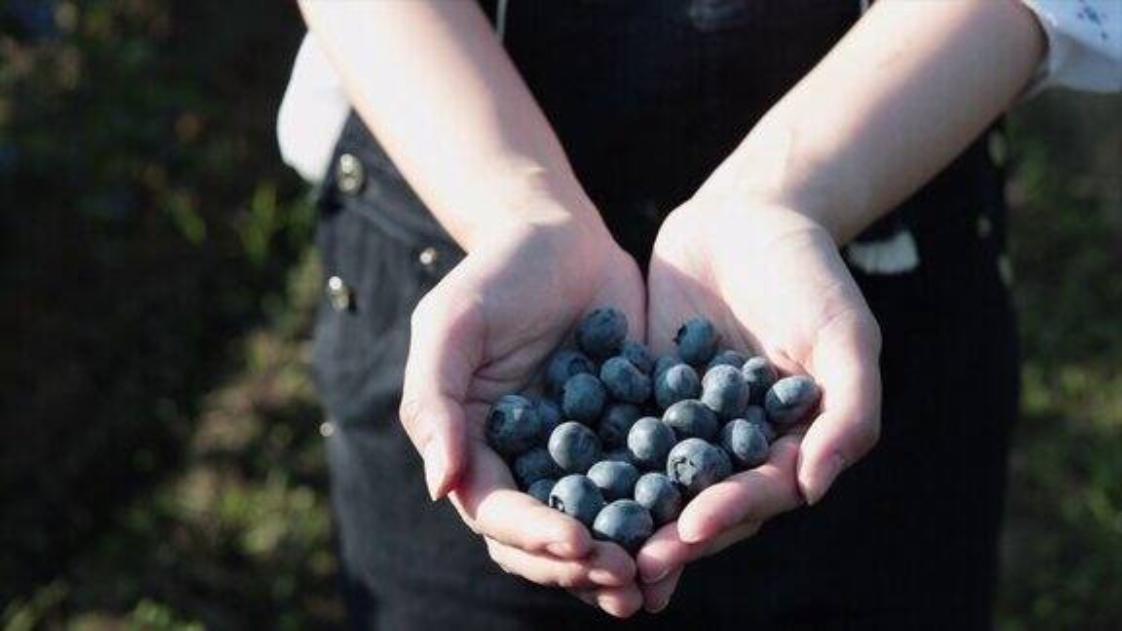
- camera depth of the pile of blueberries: 89.0 cm
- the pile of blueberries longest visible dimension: 9.5 cm
